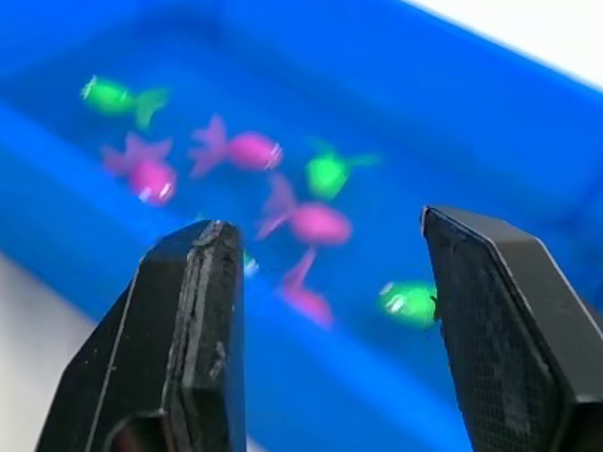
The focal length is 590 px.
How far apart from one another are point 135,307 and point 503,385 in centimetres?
4.4

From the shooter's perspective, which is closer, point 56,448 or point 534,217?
point 56,448

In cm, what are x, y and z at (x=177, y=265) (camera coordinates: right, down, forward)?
(-1.6, 0.5, 7.4)

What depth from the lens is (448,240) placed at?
0.086 m

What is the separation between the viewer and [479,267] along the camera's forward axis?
0.246 ft

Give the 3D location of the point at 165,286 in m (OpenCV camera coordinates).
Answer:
(-0.016, 0.007, 0.071)

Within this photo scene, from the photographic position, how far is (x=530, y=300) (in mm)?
66

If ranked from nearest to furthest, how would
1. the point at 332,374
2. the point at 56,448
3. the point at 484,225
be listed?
the point at 56,448 < the point at 484,225 < the point at 332,374

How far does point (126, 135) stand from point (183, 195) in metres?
0.041

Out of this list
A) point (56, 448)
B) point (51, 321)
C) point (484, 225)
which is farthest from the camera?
point (51, 321)

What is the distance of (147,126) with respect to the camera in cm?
26.1

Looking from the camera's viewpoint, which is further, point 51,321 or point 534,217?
point 534,217

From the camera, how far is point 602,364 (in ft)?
0.198

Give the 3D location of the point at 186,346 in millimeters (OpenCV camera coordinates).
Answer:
(-12, 13, 63)

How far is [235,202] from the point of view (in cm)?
24.0

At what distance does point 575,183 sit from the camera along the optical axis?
0.275 meters

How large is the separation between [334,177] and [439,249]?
0.171 metres

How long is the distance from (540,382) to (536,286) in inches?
0.47

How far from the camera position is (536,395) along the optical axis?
6.2cm

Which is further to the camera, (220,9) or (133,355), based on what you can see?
(220,9)

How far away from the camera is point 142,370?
6.1 cm

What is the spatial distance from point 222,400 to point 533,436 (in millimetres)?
34
